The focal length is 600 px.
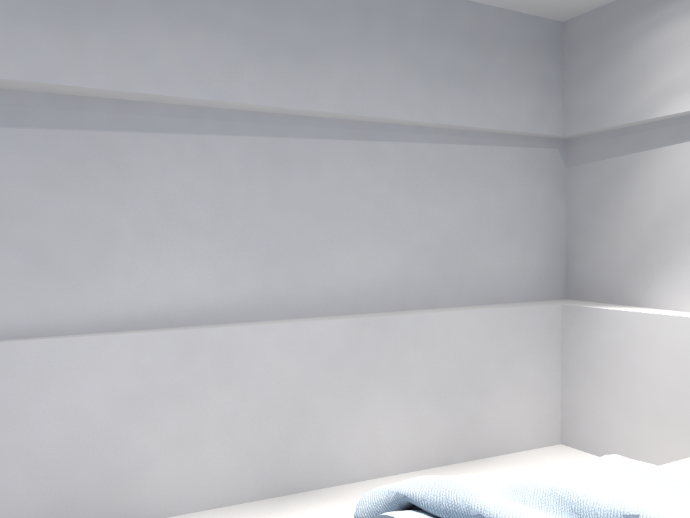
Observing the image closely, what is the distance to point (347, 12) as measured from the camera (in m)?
3.20

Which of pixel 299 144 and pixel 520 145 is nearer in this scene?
pixel 299 144

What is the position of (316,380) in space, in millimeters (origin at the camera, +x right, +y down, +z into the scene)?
(-152, 640, 3161)

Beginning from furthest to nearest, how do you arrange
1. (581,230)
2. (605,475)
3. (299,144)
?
1. (581,230)
2. (299,144)
3. (605,475)

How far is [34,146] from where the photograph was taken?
2.67m

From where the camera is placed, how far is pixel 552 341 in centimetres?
379

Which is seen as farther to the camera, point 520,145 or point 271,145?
point 520,145

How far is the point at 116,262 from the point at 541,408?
267 centimetres

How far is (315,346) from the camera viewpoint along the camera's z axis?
3.15 meters

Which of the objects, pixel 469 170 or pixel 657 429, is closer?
pixel 657 429

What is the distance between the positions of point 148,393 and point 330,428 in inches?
38.1

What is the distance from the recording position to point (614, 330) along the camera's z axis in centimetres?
351

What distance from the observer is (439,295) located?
3.66 m

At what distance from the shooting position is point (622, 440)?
348 centimetres

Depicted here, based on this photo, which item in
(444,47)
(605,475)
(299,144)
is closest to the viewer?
(605,475)

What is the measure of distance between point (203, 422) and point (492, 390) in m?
1.73

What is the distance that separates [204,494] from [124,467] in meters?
0.41

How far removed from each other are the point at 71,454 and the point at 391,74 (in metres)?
2.51

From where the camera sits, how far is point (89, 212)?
2776 millimetres

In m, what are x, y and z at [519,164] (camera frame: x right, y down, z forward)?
(1.14, -0.62, 3.92)

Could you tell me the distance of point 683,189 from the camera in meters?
3.35

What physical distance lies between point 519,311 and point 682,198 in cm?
111

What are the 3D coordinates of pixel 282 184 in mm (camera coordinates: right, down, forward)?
(-333, -398, 3196)
